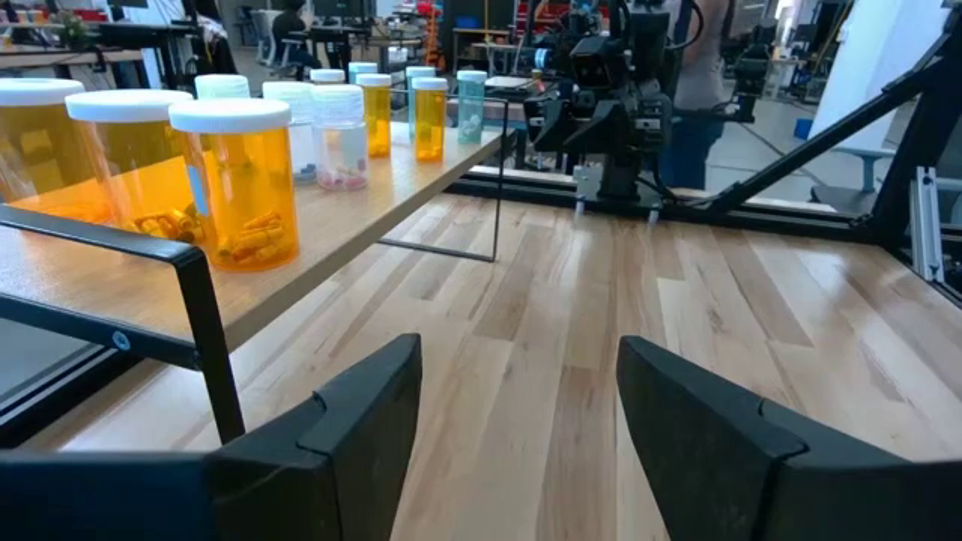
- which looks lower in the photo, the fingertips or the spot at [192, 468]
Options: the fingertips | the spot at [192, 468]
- the spot at [192, 468]
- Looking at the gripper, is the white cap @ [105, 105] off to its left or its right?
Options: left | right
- left
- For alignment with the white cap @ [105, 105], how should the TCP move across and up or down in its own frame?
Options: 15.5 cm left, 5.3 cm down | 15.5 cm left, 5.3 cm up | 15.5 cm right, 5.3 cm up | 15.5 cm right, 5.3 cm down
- 15.5 cm left, 5.3 cm up
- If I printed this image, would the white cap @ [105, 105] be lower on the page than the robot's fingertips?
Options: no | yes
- no
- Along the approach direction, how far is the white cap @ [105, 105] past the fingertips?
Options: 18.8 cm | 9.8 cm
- 9.8 cm
